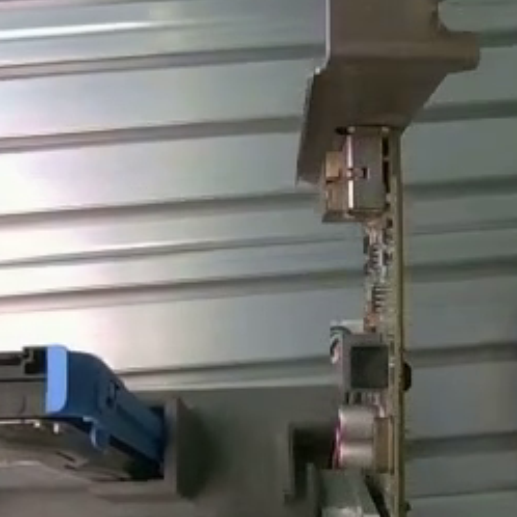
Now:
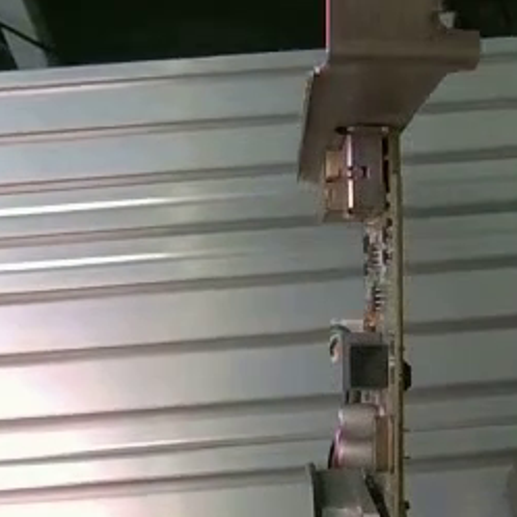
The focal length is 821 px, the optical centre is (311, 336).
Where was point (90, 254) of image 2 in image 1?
[33, 23]
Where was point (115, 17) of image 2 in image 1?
out of view
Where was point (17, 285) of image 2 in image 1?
out of view
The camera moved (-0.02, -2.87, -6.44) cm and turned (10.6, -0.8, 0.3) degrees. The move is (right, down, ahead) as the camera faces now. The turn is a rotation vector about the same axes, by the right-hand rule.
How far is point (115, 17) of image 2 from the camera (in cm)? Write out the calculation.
Same point in image 1: out of view, so can't triangulate
Estimated depth ≈ 170.4 cm
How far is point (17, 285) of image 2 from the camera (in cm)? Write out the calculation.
Same point in image 1: out of view, so can't triangulate
Estimated depth ≈ 49.4 cm
